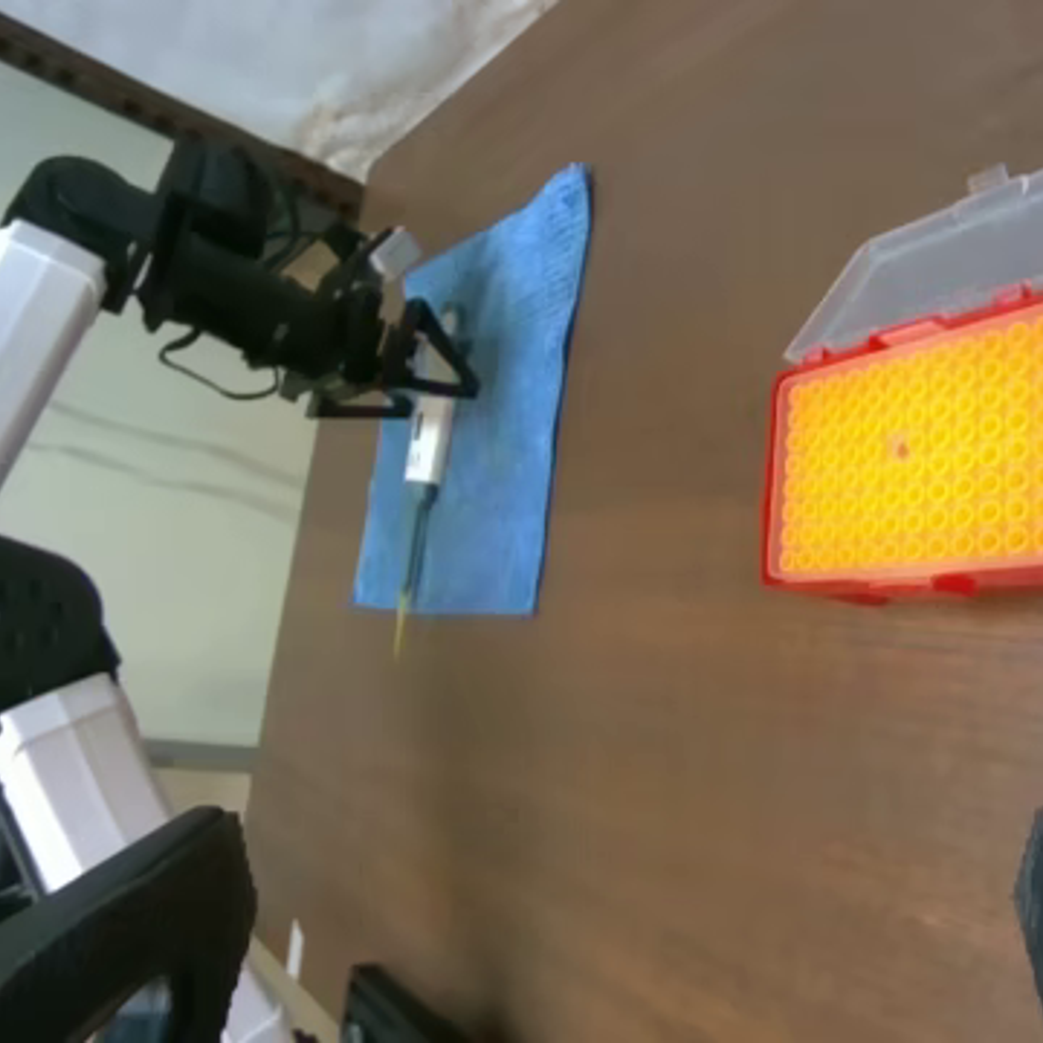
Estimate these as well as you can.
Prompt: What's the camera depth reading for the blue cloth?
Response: About 692 millimetres

